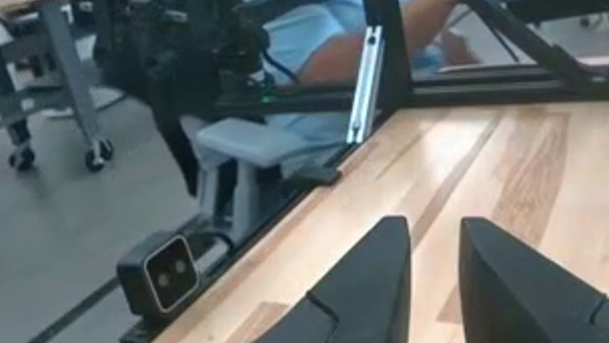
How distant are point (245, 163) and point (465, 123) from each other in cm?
25.2

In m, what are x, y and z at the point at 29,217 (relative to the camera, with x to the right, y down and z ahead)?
(-1.214, 0.197, 3.057)

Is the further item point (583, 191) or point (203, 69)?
point (203, 69)

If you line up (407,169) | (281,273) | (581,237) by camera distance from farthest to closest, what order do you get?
1. (407,169)
2. (281,273)
3. (581,237)

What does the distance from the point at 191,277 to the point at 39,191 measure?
3096 mm

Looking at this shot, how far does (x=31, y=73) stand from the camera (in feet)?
12.599

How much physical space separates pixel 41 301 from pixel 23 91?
175.5 cm

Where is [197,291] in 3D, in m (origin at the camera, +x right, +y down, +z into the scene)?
(-0.078, 0.089, 0.506)

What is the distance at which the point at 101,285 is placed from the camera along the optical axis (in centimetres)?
229.6

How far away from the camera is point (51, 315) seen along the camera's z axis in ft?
7.142

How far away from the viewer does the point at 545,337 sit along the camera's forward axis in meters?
0.066

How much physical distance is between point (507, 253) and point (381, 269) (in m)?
0.018

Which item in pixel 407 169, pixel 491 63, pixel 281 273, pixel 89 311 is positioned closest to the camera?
pixel 281 273

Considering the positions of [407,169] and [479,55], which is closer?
[407,169]

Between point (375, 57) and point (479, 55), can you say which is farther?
point (479, 55)

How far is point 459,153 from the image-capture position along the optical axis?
25.39 inches

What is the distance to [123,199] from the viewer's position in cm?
300.5

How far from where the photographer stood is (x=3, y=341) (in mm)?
2105

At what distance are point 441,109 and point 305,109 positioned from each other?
199 millimetres

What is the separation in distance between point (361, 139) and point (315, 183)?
11.0 cm

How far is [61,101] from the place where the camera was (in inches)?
145.06

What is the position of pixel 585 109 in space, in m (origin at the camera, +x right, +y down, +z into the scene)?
(0.306, -0.067, 0.676)

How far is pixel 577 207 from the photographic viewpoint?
496 mm
